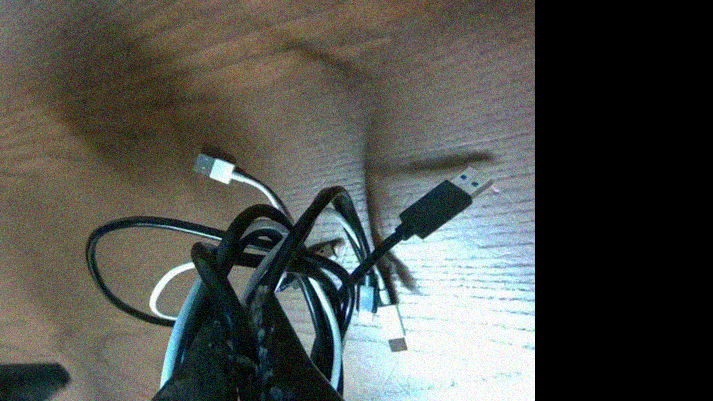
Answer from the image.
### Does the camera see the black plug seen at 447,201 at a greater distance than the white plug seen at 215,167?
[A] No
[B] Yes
A

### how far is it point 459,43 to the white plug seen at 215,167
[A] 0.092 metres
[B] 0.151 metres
B

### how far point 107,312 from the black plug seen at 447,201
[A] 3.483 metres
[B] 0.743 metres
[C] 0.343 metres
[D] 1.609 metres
C

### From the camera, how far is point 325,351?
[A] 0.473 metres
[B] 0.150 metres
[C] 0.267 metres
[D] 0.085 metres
B

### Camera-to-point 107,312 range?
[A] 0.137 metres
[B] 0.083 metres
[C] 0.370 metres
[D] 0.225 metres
C

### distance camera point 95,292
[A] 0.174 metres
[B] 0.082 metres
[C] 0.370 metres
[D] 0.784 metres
C

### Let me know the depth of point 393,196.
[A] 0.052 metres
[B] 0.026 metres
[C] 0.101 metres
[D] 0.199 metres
D

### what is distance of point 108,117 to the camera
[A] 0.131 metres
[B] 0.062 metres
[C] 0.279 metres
C

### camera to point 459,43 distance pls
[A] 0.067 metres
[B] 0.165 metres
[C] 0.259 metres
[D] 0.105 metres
B

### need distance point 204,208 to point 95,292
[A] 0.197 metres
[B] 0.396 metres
A

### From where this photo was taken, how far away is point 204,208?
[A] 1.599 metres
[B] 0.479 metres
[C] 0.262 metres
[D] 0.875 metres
C

